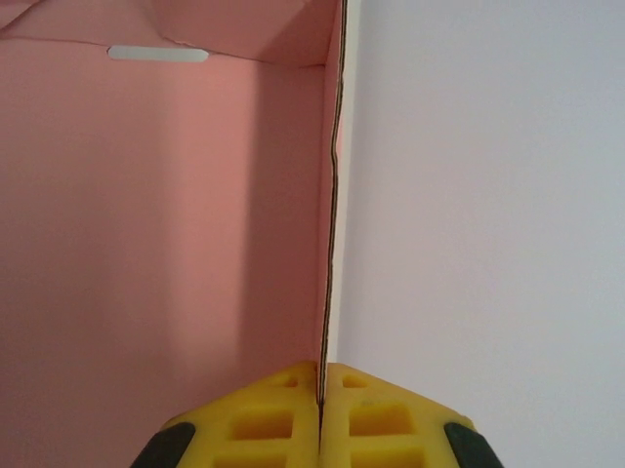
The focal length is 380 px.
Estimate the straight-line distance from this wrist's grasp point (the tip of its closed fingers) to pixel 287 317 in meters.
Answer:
0.019

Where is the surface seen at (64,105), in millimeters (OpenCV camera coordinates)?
(-60, -31, 92)

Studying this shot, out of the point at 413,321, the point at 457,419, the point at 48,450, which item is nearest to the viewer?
the point at 457,419

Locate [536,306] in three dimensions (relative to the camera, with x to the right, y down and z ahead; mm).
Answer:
(268, 88, 456)

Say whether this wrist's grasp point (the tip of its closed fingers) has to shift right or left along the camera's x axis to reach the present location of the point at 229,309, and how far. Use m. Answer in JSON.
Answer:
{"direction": "left", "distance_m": 0.024}

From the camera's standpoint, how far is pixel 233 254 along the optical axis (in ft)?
0.335

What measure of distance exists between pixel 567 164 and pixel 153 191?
1.558 feet

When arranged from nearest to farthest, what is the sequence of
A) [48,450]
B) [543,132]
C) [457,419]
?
1. [457,419]
2. [48,450]
3. [543,132]

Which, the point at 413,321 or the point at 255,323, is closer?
the point at 255,323

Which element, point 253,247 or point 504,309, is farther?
point 504,309

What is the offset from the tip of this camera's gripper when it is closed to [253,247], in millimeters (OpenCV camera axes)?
(-17, -32, 10)

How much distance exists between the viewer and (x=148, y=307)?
0.097 meters

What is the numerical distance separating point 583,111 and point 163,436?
513 millimetres

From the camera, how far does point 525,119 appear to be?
44.4 cm

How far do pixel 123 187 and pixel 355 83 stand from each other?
18.75 inches

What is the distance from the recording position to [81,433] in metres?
0.094

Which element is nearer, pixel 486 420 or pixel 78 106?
pixel 78 106

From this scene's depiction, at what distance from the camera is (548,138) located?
43.6 cm

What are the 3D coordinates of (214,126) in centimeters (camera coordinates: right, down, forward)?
(-2.6, -2.8, 10.0)

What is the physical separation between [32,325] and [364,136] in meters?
0.477

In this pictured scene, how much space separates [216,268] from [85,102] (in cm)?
5.2

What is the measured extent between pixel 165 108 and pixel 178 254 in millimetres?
38

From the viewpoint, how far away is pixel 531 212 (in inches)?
17.69

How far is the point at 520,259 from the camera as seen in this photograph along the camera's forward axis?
1.504ft

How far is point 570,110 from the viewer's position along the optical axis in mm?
426

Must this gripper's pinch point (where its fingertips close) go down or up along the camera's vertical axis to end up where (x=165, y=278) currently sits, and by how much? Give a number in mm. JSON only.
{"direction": "up", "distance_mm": 24}

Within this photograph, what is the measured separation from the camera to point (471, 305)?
0.485 metres
